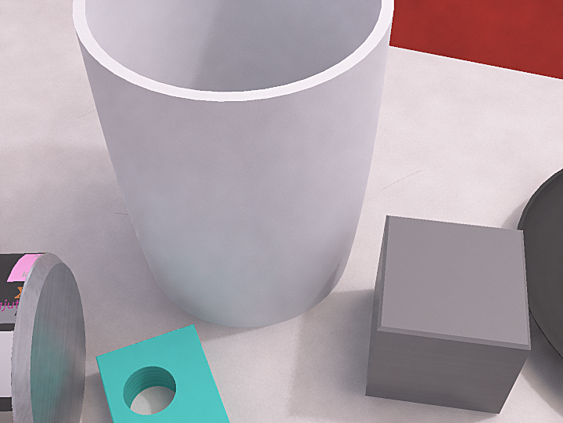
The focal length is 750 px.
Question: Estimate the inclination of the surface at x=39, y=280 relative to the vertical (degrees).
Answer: 41

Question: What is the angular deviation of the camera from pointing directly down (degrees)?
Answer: 40

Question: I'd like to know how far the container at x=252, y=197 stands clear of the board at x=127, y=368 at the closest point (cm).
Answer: 1.1

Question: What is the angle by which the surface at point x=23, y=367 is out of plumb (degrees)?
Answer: 37

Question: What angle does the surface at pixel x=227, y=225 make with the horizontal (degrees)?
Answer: 88

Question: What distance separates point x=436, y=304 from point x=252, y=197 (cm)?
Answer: 8.4

